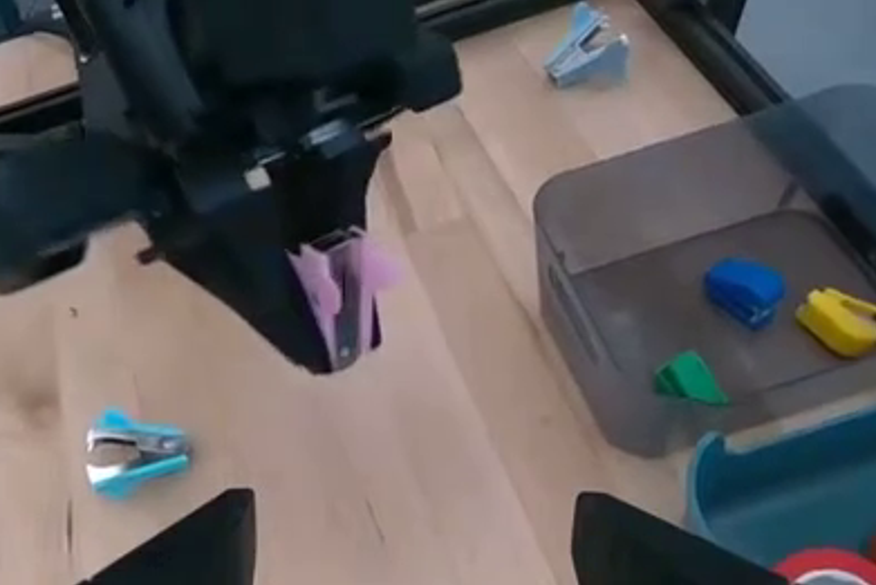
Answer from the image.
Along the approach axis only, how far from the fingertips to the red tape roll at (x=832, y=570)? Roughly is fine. 0.17 m
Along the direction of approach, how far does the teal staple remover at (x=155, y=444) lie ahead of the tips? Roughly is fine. 0.28 m
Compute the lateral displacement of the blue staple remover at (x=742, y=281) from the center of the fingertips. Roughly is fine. Right by 0.20 m
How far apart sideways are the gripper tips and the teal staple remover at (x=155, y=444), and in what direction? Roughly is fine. Left by 0.12 m
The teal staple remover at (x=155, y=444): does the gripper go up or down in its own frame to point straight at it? Down
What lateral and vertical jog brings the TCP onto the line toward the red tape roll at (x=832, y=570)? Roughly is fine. Right by 0.20 m / down by 0.13 m
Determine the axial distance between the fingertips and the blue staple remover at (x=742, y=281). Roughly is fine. 0.29 m
